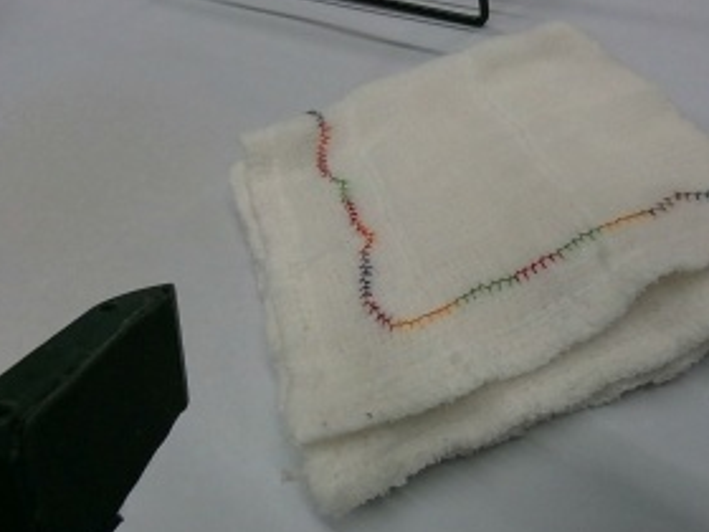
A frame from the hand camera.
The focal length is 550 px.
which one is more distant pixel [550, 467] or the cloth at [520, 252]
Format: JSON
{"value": "cloth at [520, 252]"}
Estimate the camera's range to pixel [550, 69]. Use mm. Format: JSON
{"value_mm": 192}
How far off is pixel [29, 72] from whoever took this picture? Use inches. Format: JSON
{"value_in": 13.2}
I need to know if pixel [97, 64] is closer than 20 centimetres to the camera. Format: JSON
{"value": false}
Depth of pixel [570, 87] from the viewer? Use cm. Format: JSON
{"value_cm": 18.4}
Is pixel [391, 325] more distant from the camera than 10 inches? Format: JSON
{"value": false}
